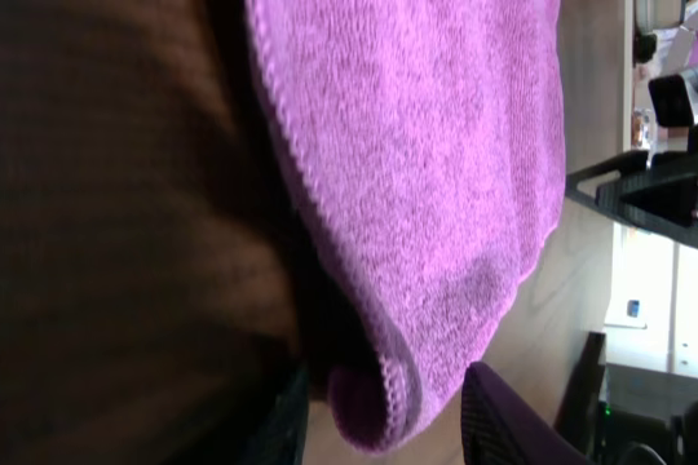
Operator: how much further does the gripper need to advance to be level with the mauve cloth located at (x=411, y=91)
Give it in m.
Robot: Something like 0.072 m.
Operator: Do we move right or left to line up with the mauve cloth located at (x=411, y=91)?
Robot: Hmm, right.
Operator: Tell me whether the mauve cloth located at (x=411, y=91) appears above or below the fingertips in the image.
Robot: In the image, the mauve cloth located at (x=411, y=91) is above the fingertips.
